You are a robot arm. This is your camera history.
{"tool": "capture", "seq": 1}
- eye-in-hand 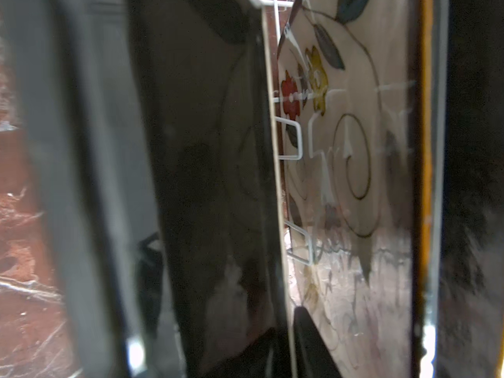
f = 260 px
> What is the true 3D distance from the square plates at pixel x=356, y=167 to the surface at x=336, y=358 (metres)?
0.114m.
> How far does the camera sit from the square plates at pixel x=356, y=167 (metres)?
0.094m.
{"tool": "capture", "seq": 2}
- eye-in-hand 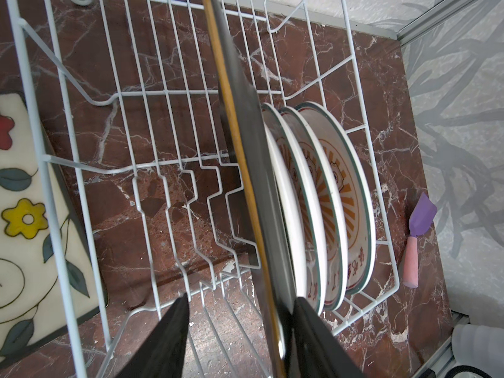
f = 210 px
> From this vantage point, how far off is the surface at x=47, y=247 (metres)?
0.192m.
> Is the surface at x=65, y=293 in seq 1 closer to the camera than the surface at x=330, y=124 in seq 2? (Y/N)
N.
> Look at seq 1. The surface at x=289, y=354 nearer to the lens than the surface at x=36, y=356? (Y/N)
Y.
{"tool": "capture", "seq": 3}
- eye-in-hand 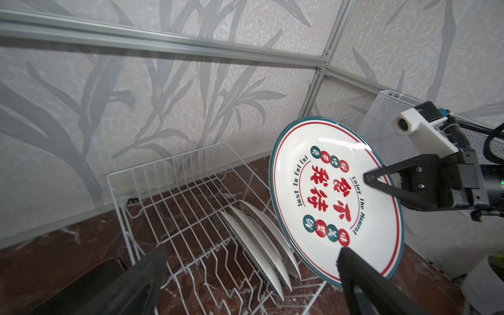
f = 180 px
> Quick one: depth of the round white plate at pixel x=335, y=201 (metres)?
0.231m.
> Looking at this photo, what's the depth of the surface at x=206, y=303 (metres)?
0.365m.
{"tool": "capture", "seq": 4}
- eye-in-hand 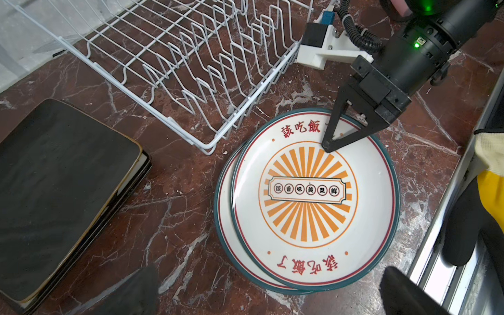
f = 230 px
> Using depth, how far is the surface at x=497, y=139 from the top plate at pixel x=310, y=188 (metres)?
0.259m.
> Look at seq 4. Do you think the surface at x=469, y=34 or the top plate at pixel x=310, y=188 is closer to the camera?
The surface at x=469, y=34.
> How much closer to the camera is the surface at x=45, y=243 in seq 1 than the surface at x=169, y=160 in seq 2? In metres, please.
0.059m.
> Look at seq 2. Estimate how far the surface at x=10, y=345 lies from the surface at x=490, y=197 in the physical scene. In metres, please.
0.856m.
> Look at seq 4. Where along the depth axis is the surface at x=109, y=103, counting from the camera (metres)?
0.431m.
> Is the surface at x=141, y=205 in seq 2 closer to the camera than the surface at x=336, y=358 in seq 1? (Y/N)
N.
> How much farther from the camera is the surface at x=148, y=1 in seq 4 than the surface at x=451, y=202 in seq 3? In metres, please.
0.340m.
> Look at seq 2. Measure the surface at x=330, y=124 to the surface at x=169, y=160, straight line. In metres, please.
0.191m.
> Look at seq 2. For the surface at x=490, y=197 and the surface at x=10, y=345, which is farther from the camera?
The surface at x=490, y=197.
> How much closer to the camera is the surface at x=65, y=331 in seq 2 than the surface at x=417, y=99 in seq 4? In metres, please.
0.184m.
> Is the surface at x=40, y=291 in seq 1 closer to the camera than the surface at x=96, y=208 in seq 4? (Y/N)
Y.
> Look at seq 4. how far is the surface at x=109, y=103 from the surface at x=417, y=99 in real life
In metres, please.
0.542m.
